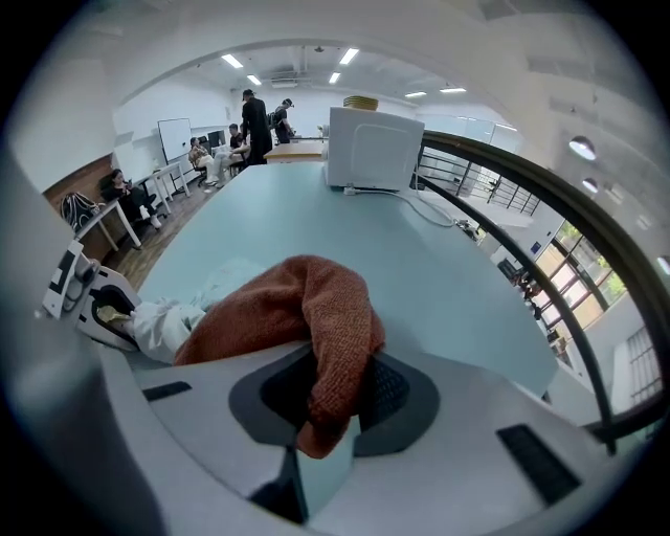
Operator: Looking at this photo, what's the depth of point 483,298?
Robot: 23.0 cm.
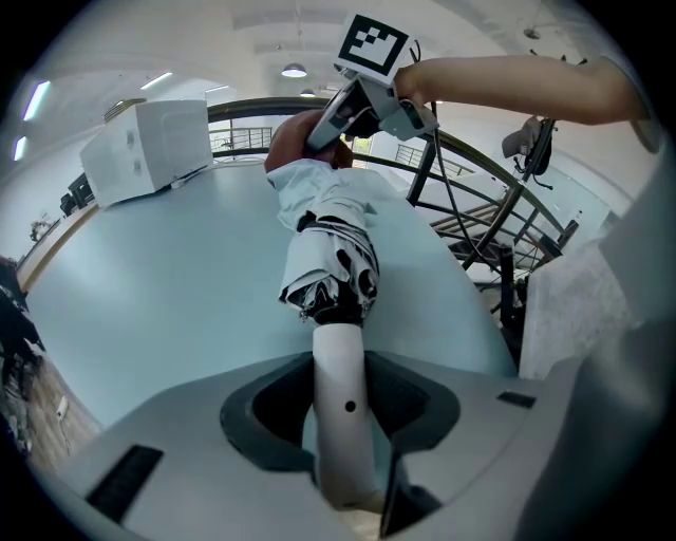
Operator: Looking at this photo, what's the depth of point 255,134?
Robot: 344.6 cm.
